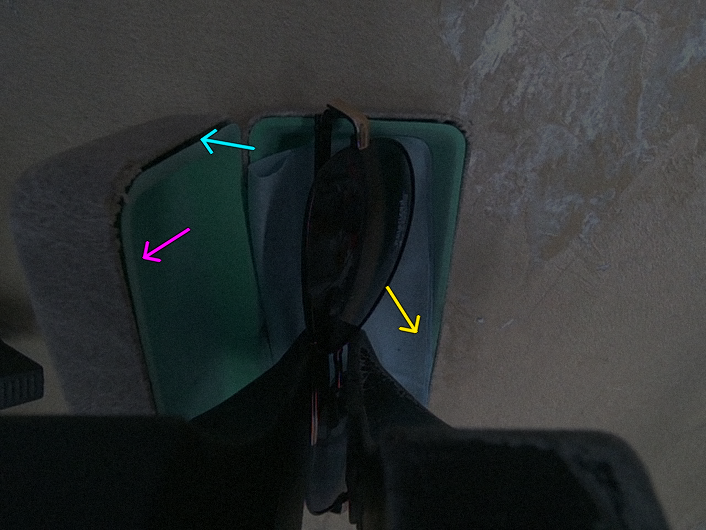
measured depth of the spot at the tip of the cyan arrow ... 9.1 centimetres
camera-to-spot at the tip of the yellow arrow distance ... 16.0 centimetres
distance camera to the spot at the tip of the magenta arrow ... 6.7 centimetres
